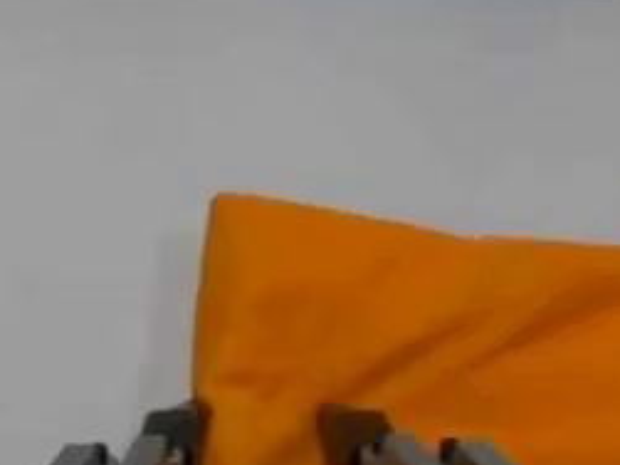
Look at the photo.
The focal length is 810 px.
**Question:** The orange fabric at column 616, row 414 to the spot at pixel column 507, row 206, how far? Answer in cm. Return JSON.
**Answer:** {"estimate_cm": 12.0}

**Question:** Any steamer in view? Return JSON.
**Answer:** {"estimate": false}

